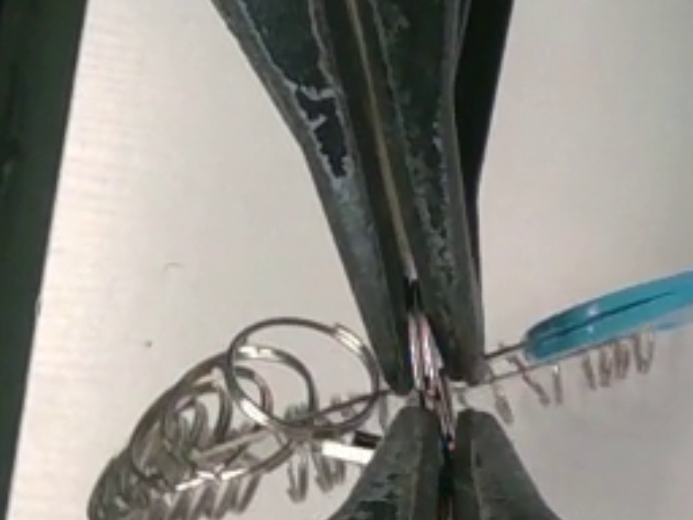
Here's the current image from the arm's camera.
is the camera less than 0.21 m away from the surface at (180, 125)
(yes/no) No
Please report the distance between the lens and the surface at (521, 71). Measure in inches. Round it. 14 in
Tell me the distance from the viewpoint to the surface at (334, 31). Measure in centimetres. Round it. 14 cm
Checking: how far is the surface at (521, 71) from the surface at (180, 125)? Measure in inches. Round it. 4 in
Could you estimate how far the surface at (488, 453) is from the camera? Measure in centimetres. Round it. 12 cm
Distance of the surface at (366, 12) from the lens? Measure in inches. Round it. 5 in
